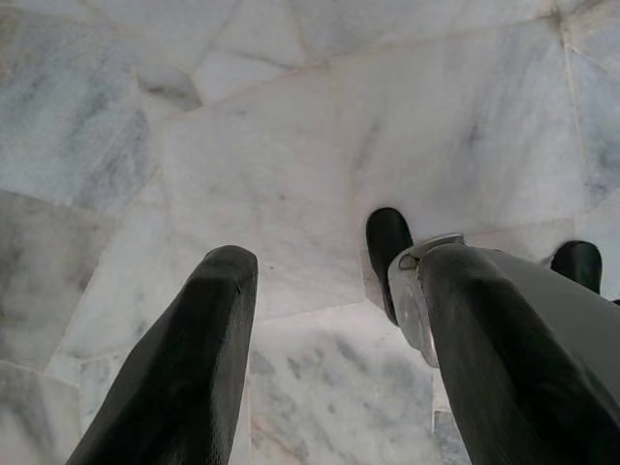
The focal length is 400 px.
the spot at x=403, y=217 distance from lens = 64.1cm.
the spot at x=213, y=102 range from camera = 66.6cm.
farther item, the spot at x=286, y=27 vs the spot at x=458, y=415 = The spot at x=286, y=27.
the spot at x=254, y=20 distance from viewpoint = 64.6cm.
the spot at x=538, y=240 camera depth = 62.8cm.
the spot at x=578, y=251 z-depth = 60.9cm.
